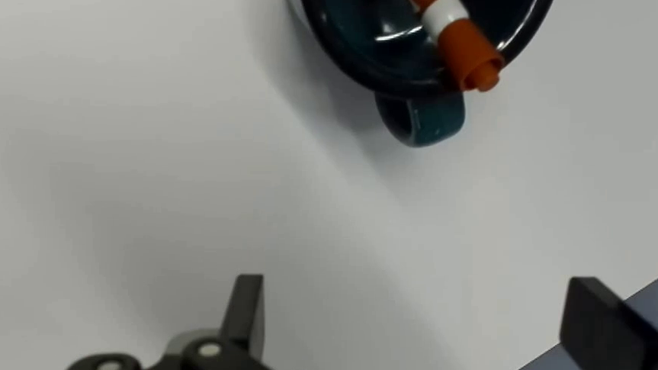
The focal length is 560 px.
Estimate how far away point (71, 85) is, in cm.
29.0
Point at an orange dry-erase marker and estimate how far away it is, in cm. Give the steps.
Position in the image: (473, 59)
Edges: (425, 29), (464, 6)
Size in pixels = √((464 - 425)² + (29 - 6)²) = 45 px
Actual size ≈ 1.7 cm
Distance from the camera = focal length · actual size / size in pixels = 560 · 1.7 / 45 = 21.2 cm
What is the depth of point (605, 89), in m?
0.34
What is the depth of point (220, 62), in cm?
29.6
